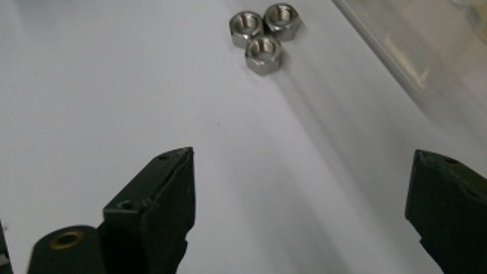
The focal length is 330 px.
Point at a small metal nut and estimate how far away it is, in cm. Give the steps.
Location: (282, 18)
Edges: (271, 32), (294, 9)
Span in the image = sqrt((294 - 271)**2 + (32 - 9)**2) = 33 px
Physical span ~ 2.2 cm
Distance = focal length * physical span / span in the image = 330 * 2.2 / 33 = 22.0 cm
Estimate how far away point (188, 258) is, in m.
0.169
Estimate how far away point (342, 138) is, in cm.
18.4
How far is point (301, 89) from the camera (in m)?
0.198
